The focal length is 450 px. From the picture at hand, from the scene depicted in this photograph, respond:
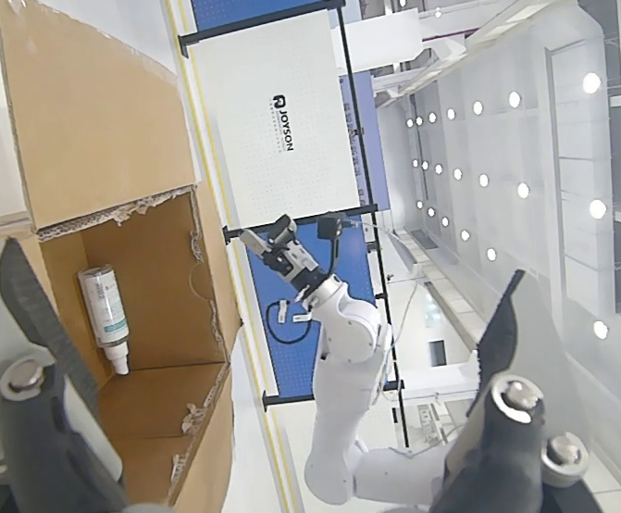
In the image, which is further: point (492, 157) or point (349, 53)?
point (492, 157)

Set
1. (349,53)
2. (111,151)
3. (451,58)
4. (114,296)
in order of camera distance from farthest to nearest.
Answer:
1. (451,58)
2. (349,53)
3. (114,296)
4. (111,151)

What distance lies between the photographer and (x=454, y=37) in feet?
19.691

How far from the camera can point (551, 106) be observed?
5507mm

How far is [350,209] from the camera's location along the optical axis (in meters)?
3.267

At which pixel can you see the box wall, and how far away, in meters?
(161, 283), 0.521 meters

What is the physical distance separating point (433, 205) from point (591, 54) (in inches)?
134.14

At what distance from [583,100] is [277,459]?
196.98 inches

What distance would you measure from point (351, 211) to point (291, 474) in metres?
2.372

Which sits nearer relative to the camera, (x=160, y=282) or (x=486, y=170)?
(x=160, y=282)

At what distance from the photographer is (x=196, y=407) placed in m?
0.461

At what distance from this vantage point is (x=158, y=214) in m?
0.502

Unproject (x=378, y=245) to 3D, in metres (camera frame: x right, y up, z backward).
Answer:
(0.501, 0.079, -3.351)

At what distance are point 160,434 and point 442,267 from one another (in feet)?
24.931

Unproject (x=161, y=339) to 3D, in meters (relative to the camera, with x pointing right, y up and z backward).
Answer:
(-0.185, -0.103, -0.539)

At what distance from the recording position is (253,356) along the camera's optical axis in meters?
3.705

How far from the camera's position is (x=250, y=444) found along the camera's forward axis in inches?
131.01

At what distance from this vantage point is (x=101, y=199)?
10.11 inches
